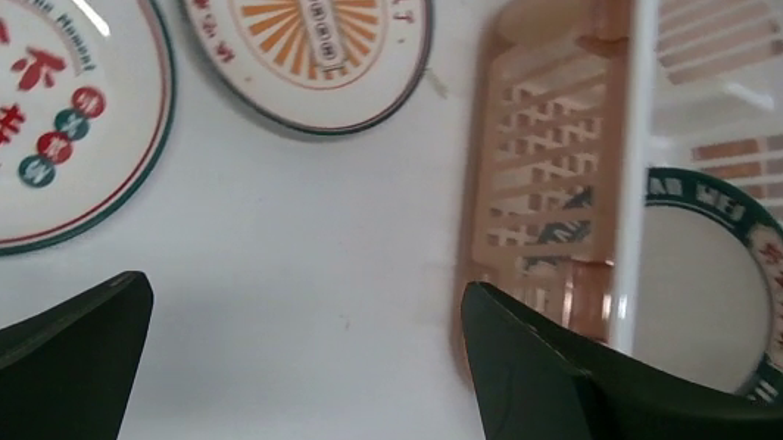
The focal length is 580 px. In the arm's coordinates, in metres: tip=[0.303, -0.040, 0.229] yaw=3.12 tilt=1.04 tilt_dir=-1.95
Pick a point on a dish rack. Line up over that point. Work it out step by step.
Dish rack: at (648, 56)
Where the gripper would land: (125, 270)
Offset right in the picture ≈ 0.250 m
Offset up in the picture ≈ 0.124 m
Picture right, in the arm's axes = (cos(yaw), sin(yaw)) = (cos(3.12), sin(3.12)) = (-1.000, 0.022)
Picture up, in the arm's axes = (-sin(yaw), cos(yaw)) = (-0.022, -1.000)
Move = offset right × picture right + offset up × picture up = 0.250 × (-1.000, 0.022) + 0.124 × (-0.022, -1.000) = (-0.253, -0.118) m
Target = tip + move = (0.303, -0.040) + (-0.253, -0.118) = (0.050, -0.158) m
Distance to move = √((-0.253)² + (-0.118)²) = 0.279 m
Lined up to begin with (within 0.02 m)? 0.279 ≥ 0.02, so no
